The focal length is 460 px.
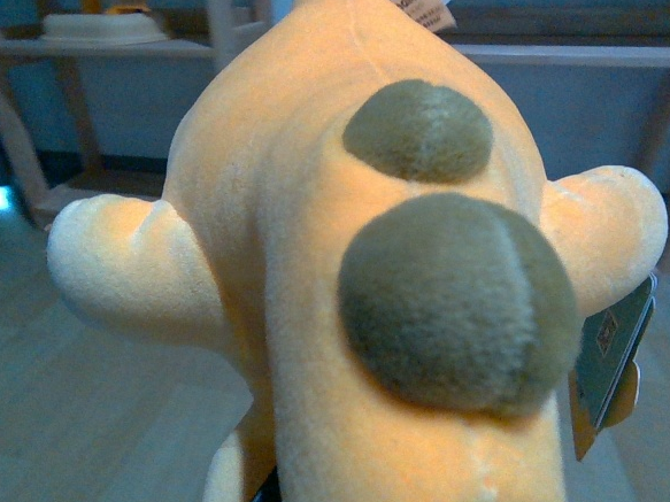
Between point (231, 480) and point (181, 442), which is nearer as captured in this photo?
point (231, 480)

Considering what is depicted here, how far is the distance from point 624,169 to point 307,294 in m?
0.12

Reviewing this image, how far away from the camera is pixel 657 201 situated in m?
0.13

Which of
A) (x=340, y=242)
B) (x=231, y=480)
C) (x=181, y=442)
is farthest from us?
(x=181, y=442)

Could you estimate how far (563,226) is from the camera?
11.8 cm

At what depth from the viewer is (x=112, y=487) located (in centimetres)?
63.9

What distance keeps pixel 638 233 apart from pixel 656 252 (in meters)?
0.01

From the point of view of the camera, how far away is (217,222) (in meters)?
0.10

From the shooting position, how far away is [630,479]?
2.100 feet

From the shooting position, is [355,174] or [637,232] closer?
[355,174]

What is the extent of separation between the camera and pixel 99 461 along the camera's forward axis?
0.67 metres

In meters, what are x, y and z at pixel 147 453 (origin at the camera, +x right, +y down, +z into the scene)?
(-0.287, 0.310, 0.686)

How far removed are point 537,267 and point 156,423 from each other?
0.80 meters

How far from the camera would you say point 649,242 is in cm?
12.4

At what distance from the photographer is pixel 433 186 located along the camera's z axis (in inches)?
2.21

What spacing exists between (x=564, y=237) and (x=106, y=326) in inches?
4.72

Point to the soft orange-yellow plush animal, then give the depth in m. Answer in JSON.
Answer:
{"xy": [338, 265], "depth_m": 0.054}

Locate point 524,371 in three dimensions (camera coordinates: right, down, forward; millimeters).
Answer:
(18, 12, 44)
